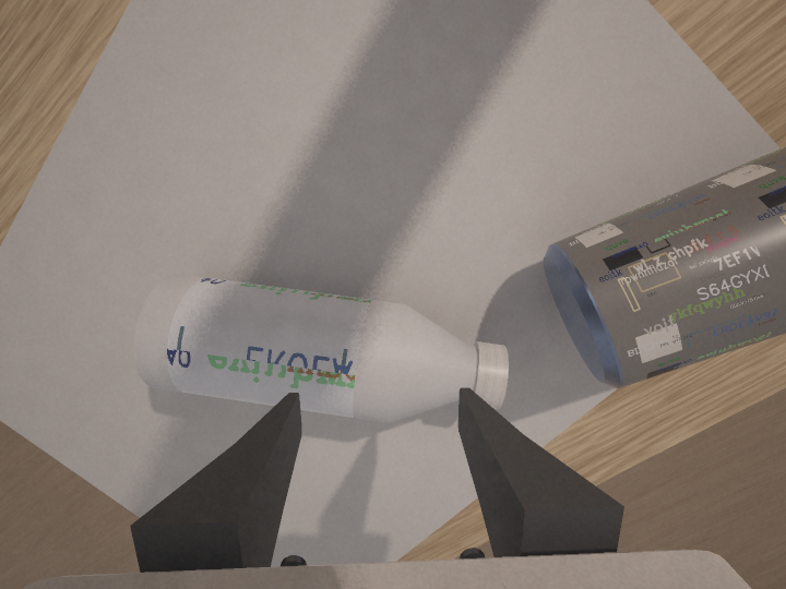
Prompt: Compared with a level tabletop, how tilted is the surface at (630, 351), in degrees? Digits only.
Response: 8

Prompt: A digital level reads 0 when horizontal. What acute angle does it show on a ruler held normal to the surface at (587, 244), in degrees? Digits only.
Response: 17

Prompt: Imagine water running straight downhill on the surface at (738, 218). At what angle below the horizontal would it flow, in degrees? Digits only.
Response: 47

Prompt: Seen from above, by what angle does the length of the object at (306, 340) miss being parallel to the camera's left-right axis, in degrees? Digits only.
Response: 6

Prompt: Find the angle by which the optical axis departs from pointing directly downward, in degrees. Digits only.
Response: 18

